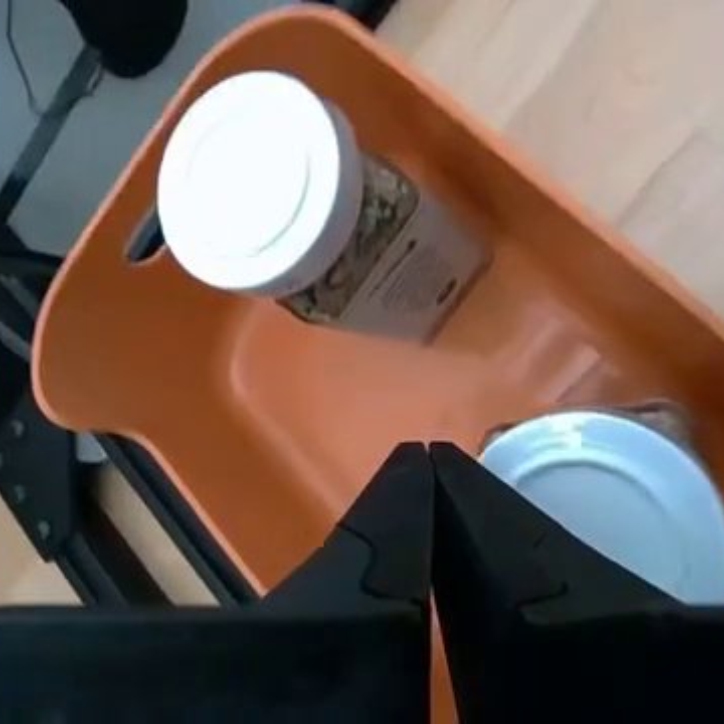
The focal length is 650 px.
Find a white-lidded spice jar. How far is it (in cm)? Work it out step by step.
Location: (300, 222)
Endpoints: (257, 293), (362, 153)
Size in the image = √((362 − 257)² + (293 − 153)²) = 175 px
Actual size ≈ 3.5 cm
Depth = focal length × actual size ÷ size in the image = 650 × 3.5 ÷ 175 = 13.0 cm
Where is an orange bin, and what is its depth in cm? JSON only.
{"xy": [268, 403], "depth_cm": 25.4}
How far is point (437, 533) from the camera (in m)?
0.088
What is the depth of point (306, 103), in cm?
12.7
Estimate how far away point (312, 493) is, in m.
0.242
